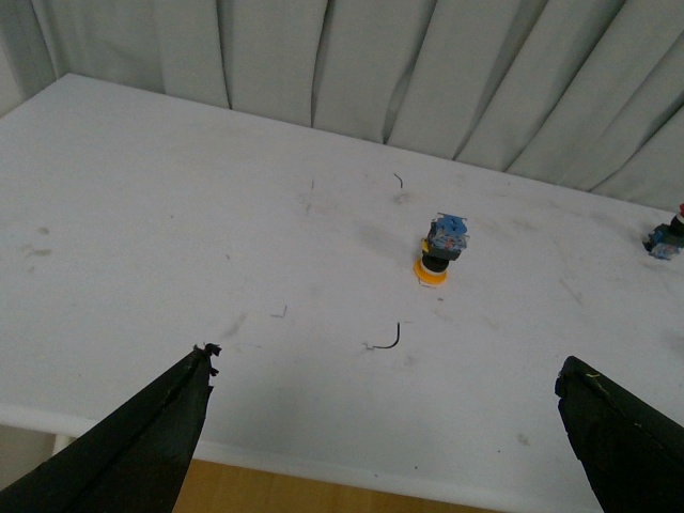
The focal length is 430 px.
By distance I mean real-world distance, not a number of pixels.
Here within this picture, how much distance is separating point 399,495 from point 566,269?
0.37 m

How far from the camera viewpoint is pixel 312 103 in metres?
0.61

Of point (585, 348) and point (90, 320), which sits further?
point (585, 348)

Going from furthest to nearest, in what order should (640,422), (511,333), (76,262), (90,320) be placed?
(511,333) → (76,262) → (90,320) → (640,422)

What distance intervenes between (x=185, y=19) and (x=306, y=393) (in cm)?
47.9

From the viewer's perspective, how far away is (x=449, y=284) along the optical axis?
478 millimetres

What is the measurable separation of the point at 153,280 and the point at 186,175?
171 mm

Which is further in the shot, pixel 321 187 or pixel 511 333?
pixel 321 187

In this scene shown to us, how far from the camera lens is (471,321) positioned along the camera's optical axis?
1.467 ft

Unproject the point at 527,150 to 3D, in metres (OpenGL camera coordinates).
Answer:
(0.273, 0.167, -0.627)

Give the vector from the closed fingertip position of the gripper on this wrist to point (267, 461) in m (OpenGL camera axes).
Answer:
(-0.064, -0.125, -0.211)

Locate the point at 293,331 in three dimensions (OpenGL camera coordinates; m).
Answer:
(-0.046, -0.064, -0.395)

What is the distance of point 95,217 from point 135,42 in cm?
29.0

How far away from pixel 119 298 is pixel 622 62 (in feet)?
1.99

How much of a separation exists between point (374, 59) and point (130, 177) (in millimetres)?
335

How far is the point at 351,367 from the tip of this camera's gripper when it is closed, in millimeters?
289

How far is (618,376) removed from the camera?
0.44 m

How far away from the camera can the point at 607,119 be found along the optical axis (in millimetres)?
556

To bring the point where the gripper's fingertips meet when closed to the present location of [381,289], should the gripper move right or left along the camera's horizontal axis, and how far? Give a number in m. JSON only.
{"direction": "right", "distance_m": 0.032}

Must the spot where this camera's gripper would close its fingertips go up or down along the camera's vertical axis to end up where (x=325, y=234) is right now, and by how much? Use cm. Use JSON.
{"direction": "up", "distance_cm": 5.4}

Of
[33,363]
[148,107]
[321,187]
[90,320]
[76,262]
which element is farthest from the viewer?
[148,107]

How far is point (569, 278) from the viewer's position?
0.53m

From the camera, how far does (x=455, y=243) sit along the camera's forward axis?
42.7cm

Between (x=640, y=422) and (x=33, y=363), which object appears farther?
(x=33, y=363)

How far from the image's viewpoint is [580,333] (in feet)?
1.53

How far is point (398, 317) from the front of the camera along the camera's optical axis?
0.43 m

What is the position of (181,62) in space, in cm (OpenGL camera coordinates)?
(-22.2, 27.5, -58.1)
